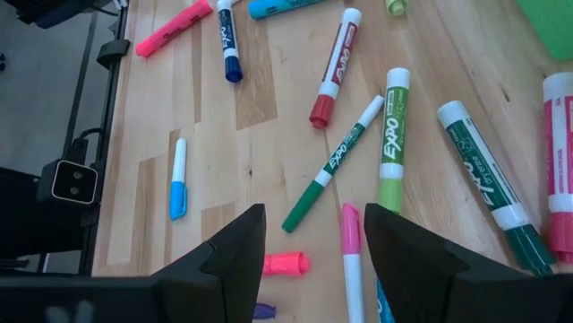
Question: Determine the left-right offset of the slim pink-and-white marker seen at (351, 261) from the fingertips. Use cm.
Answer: right: 3.4

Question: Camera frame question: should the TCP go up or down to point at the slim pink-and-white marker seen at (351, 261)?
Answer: down

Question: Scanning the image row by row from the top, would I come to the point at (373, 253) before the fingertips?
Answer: no

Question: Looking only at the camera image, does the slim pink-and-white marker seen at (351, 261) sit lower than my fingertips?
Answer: yes

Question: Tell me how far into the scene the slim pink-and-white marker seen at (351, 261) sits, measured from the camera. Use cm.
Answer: 20.4

